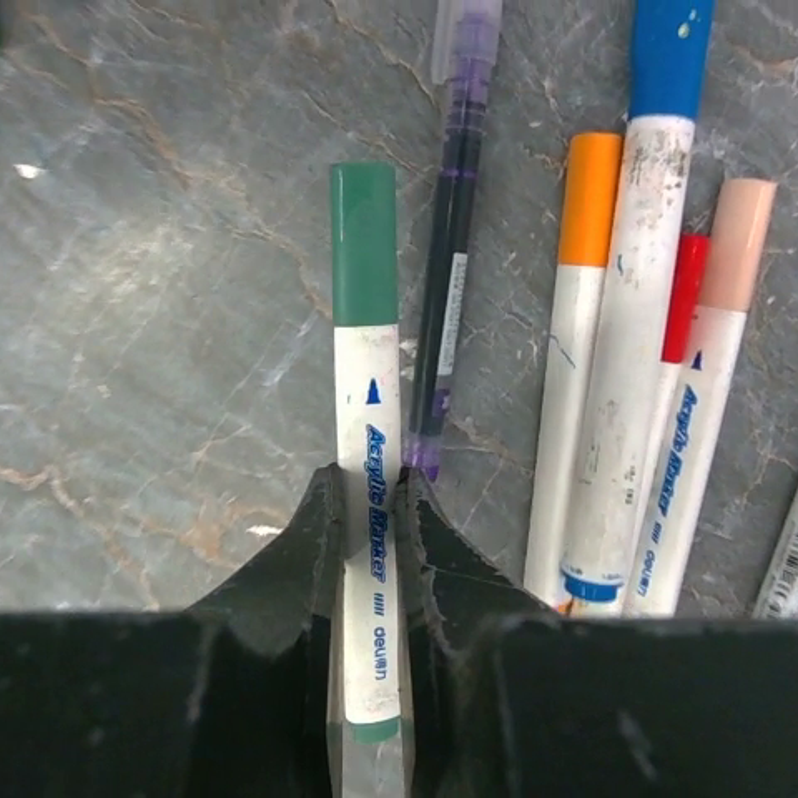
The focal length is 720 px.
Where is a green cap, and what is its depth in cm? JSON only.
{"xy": [363, 182], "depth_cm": 13.0}
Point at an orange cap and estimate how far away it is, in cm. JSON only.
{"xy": [594, 157], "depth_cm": 16.4}
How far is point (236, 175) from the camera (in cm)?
17.9
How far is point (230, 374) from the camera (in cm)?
18.9
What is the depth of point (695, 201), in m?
0.175
